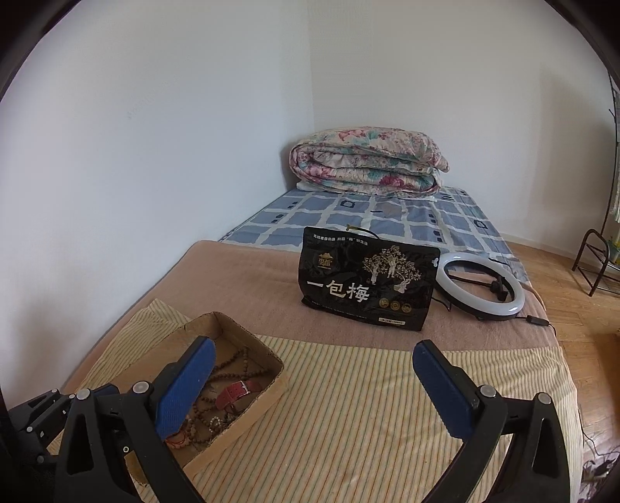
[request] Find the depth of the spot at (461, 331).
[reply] around 36.9 centimeters
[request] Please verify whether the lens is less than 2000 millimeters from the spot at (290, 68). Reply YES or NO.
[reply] YES
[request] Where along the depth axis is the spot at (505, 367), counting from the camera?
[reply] around 27.9 centimeters
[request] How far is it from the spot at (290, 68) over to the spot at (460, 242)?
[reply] around 116.3 centimeters
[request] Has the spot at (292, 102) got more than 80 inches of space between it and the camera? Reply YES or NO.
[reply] NO
